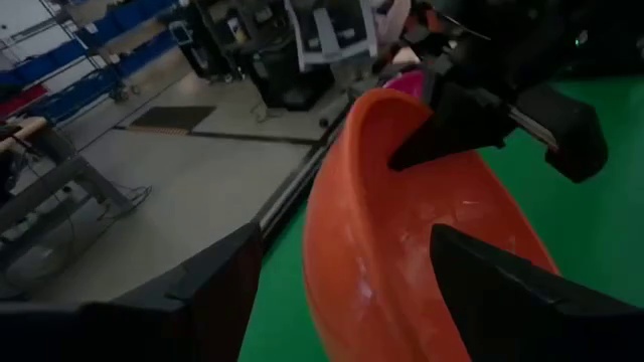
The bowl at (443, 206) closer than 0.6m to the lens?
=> yep
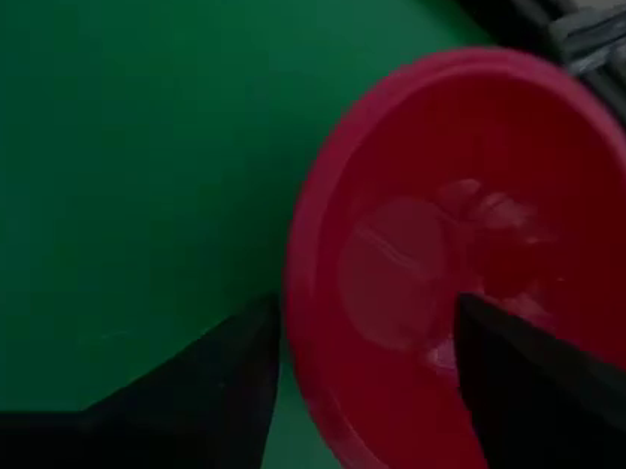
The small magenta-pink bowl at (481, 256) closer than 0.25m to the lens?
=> yep
